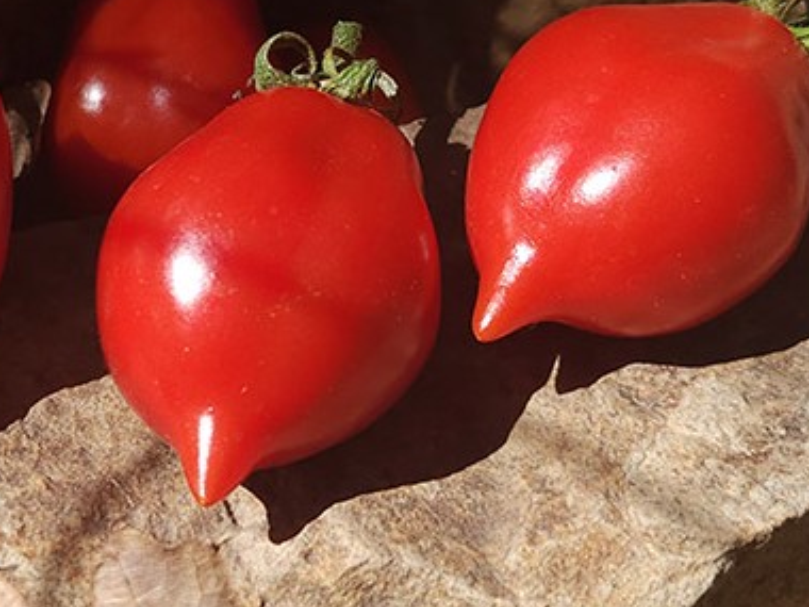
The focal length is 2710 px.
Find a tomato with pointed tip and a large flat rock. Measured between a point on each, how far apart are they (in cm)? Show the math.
Tomato with pointed tip: pixel (269, 284), depth ≈ 36.3 cm
Large flat rock: pixel (469, 495), depth ≈ 38.0 cm
Gap in the image plane ≈ 4.1 cm
Depth gap = 38.0 - 36.3 = 1.7 cm
Distance = √(gap in the image plane² + depth gap²) = √(4.1² + 1.7²) = 4.4 cm
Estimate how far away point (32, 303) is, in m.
0.408
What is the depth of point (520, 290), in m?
0.378
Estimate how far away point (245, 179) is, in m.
0.370
